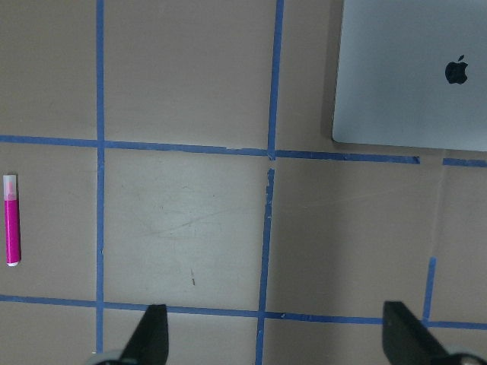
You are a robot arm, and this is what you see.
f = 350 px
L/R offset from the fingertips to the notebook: Right: 205mm.
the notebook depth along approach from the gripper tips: 317mm.
